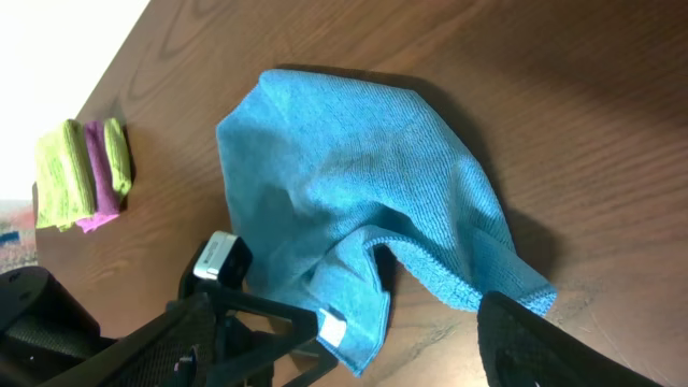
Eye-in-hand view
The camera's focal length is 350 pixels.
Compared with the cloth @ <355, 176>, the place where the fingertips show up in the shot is lower.
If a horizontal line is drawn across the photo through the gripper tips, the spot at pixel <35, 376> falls below it.
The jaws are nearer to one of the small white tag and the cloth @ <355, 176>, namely the cloth.
